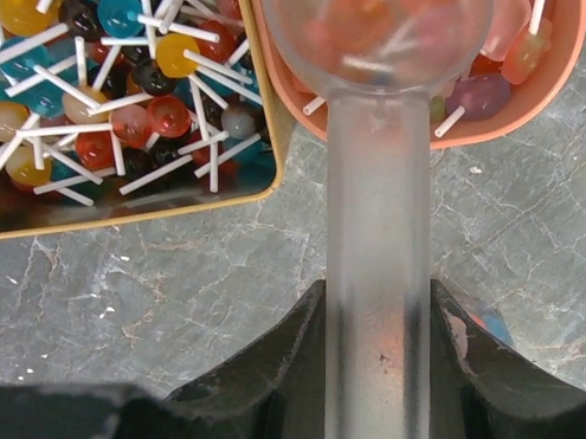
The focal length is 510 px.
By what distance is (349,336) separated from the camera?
0.12 meters

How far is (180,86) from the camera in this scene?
0.641ft

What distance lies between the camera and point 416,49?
0.11 meters

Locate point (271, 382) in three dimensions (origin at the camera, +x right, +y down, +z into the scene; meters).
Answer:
(-0.003, 0.025, 0.079)

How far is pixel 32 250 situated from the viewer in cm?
25.3

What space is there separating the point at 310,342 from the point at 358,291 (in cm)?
2.5

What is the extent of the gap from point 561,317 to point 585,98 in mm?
117

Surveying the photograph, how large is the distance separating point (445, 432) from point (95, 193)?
16.9 centimetres

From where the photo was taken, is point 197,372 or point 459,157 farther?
point 197,372

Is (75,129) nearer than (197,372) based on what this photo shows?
Yes

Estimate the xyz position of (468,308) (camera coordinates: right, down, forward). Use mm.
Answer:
(88, 45, 246)

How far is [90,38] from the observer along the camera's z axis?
18.4cm

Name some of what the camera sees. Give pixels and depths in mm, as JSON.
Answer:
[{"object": "yellow-rimmed tin", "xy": [271, 118], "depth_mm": 162}, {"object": "translucent scoop", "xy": [378, 225], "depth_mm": 117}, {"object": "salmon oval tray", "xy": [536, 101], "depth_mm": 161}]

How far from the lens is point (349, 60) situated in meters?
0.11

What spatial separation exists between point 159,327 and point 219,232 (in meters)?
0.06

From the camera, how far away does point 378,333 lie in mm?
118

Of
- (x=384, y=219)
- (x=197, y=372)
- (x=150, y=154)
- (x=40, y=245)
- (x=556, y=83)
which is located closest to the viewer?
(x=384, y=219)

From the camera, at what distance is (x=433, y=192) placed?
224 mm
